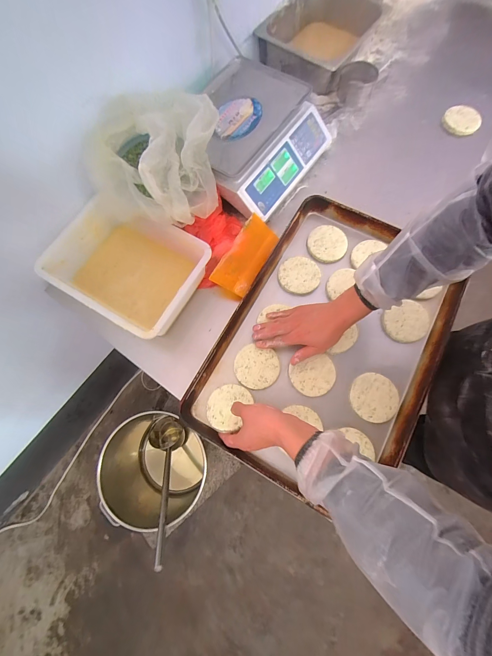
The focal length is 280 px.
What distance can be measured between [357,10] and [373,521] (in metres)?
1.342

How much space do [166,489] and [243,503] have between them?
0.391m

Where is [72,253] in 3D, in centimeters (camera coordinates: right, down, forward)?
(-39.0, -16.7, 62.0)

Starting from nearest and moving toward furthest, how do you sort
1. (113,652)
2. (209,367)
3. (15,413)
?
(209,367) → (15,413) → (113,652)

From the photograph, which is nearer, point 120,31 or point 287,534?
point 120,31

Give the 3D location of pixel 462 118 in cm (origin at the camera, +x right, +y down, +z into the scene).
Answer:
(61.1, -59.2, 77.4)

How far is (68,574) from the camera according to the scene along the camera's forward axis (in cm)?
118.6

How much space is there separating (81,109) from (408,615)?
1.340 m

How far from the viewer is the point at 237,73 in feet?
2.235

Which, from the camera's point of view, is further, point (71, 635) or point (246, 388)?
point (71, 635)

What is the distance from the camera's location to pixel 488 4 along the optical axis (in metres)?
0.961

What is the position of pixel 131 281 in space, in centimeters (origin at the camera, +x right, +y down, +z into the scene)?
(-27.0, -11.1, 65.3)

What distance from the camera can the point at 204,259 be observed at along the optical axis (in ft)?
1.876

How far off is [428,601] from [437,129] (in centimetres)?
104.0

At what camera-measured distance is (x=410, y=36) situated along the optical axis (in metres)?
0.913

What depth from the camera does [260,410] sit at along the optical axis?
446 millimetres

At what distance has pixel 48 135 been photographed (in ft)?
3.015

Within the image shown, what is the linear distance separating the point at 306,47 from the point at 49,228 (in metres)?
1.175

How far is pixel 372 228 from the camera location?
65.8cm

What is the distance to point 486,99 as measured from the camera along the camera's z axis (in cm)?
80.7

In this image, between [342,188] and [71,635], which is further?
[71,635]

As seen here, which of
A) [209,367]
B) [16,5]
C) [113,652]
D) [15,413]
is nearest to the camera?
[209,367]

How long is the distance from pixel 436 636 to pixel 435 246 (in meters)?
0.424
